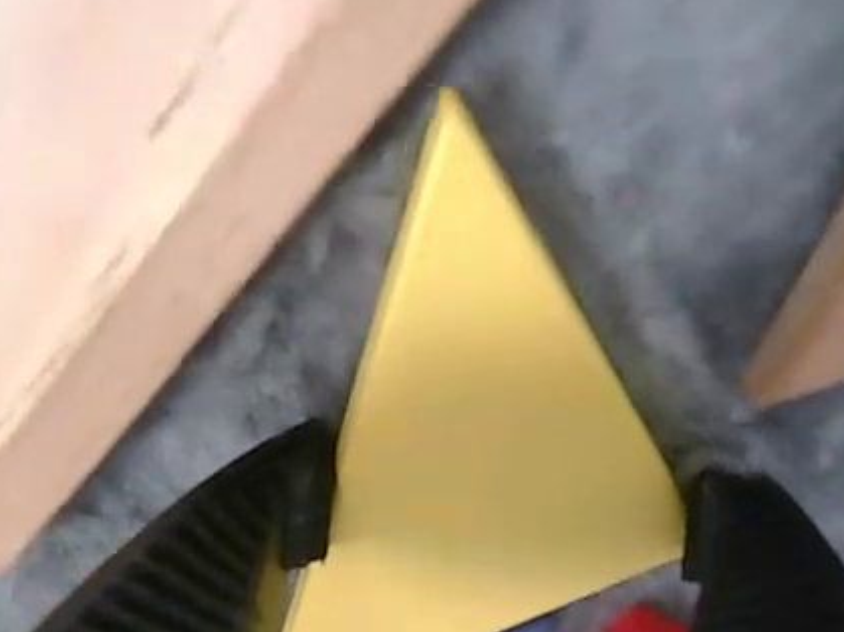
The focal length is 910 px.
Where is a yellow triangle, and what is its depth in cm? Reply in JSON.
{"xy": [508, 488], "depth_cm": 11.3}
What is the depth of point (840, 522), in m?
0.122
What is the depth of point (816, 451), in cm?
11.6
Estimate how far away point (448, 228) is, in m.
0.097
